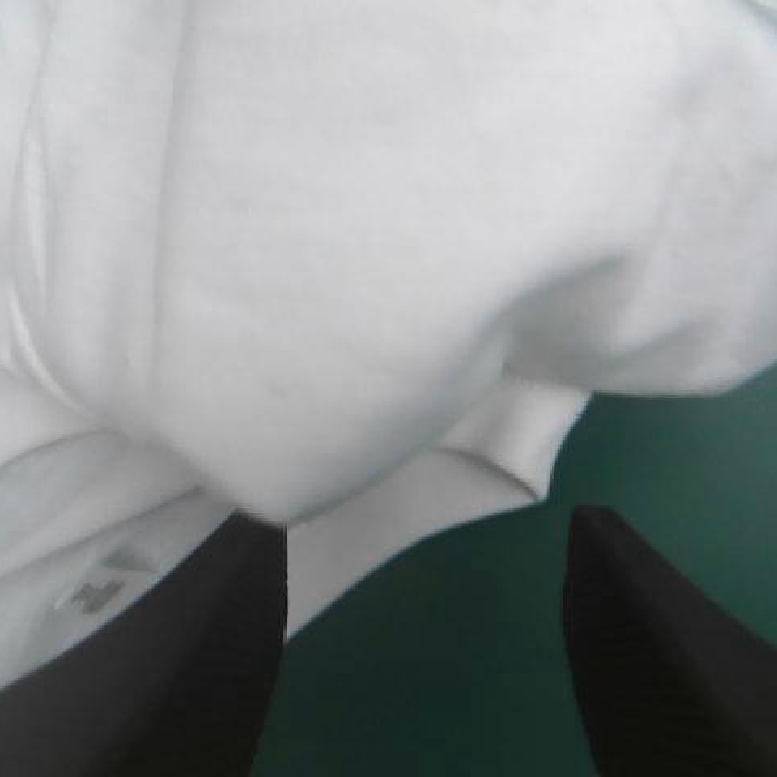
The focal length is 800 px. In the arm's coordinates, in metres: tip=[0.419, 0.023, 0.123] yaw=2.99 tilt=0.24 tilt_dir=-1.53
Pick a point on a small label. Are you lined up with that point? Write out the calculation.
Small label: pixel (96, 591)
Where the gripper would land: (432, 490)
Gap right in the picture ≈ -0.064 m
Gap up in the picture ≈ -0.020 m
Picture right, in the arm's axes = (cos(yaw), sin(yaw)) = (cos(2.99), sin(2.99)) = (-0.989, 0.151)
Picture up, in the arm's axes = (-sin(yaw), cos(yaw)) = (-0.151, -0.989)
Move = gap right × picture right + gap up × picture up = -0.064 × (-0.989, 0.151) + (-0.020) × (-0.151, -0.989) = (0.066, 0.010) m
Goal = tip + move = (0.419, 0.023) + (0.066, 0.010) = (0.485, 0.033) m
Distance to move = √(0.066² + 0.010²) = 0.067 m
Lined up (within 0.02 m)? 0.067 ≥ 0.02, so no
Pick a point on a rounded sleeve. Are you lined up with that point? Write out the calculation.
Rounded sleeve: pixel (711, 227)
Where the gripper would land: (432, 490)
Gap right in the picture ≈ 0.039 m
Gap up in the picture ≈ 0.051 m
Picture right, in the arm's axes = (cos(yaw), sin(yaw)) = (cos(2.99), sin(2.99)) = (-0.989, 0.151)
Picture up, in the arm's axes = (-sin(yaw), cos(yaw)) = (-0.151, -0.989)
Move = gap right × picture right + gap up × picture up = 0.039 × (-0.989, 0.151) + 0.051 × (-0.151, -0.989) = (-0.046, -0.045) m
Goal = tip + move = (0.419, 0.023) + (-0.046, -0.045) = (0.373, -0.022) m
Distance to move = √((-0.046)² + (-0.045)²) = 0.064 m
Lined up (within 0.02 m)? 0.064 ≥ 0.02, so no
